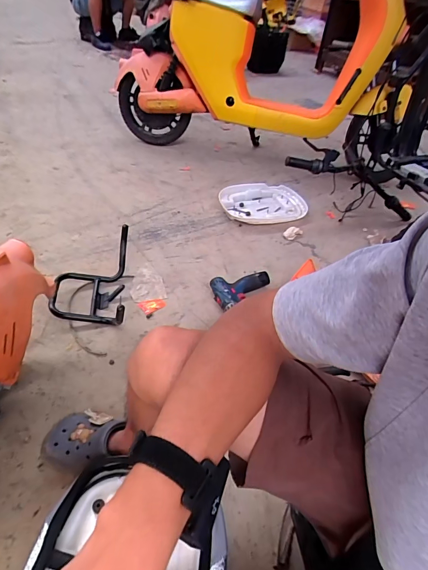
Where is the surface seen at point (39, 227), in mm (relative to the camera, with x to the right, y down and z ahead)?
(-606, -199, 1187)

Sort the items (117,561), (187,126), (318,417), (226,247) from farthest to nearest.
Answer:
(187,126), (226,247), (318,417), (117,561)

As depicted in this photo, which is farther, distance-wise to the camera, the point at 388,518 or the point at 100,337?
the point at 100,337

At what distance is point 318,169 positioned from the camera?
1255 mm

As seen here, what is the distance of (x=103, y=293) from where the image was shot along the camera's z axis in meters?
0.998

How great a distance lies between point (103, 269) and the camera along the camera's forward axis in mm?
1071

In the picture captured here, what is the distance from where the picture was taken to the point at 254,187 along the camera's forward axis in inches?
57.25

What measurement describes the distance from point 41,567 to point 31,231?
3.218ft

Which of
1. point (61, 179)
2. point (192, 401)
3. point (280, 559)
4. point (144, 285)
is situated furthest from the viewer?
point (61, 179)

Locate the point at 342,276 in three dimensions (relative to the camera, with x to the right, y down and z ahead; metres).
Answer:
(0.106, -0.007, 0.283)

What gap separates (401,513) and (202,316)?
2.432 ft

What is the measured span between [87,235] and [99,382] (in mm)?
574

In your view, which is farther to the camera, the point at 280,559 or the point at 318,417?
the point at 280,559

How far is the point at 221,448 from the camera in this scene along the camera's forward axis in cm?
27.5

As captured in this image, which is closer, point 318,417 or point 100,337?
point 318,417

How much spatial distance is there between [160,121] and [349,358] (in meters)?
1.646

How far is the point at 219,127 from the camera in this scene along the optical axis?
1959 millimetres

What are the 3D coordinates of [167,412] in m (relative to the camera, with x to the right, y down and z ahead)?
(-0.038, 0.104, 0.278)

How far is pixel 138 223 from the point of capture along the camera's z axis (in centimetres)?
125.8

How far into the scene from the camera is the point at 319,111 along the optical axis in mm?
1471

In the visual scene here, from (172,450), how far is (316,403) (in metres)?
0.182

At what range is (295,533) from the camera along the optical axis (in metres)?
0.617

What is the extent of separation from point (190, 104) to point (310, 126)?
548 mm
